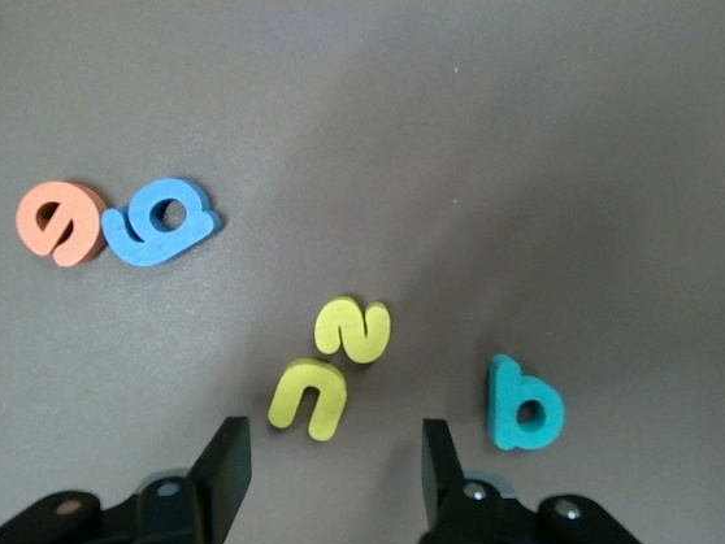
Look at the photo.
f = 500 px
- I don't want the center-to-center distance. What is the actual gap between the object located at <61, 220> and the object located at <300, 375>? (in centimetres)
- 7.2 cm
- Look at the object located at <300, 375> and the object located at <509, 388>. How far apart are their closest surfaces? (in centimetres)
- 4.9 cm
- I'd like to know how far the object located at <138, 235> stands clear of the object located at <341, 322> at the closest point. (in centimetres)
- 4.3 cm
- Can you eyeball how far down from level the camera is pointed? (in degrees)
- 84°
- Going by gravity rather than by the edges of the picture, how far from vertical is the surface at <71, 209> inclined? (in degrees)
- 89°
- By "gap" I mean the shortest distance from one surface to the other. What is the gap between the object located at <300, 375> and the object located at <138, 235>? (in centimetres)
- 5.0 cm
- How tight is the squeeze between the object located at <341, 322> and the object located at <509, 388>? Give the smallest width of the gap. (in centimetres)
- 3.6 cm
